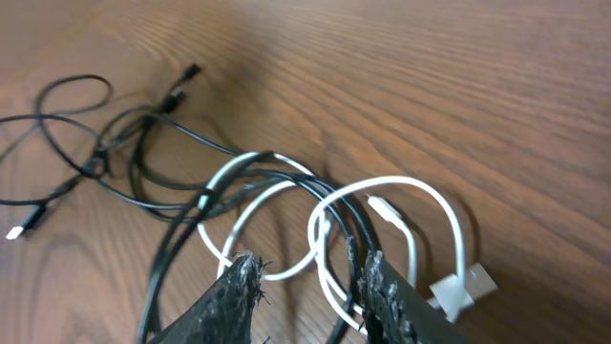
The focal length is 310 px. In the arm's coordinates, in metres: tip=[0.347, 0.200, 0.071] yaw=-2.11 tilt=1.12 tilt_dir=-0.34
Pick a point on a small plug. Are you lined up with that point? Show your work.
Small plug: pixel (29, 223)
Spot straight below the gripper: (363, 330)
Gap right in the image ≈ -0.338 m
Gap up in the image ≈ 0.119 m
Image right, in the arm's axes = (cos(yaw), sin(yaw)) = (cos(-2.11), sin(-2.11)) = (-0.513, -0.858)
Image up, in the arm's axes = (-sin(yaw), cos(yaw)) = (0.858, -0.513)
Move = gap right × image right + gap up × image up = -0.338 × (-0.513, -0.858) + 0.119 × (0.858, -0.513) = (0.275, 0.229) m
Target = tip + move = (0.347, 0.200) + (0.275, 0.229) = (0.622, 0.429) m
Length of the move = √(0.275² + 0.229²) = 0.358 m
Lined up (within 0.02 m)? 0.358 ≥ 0.02, so no
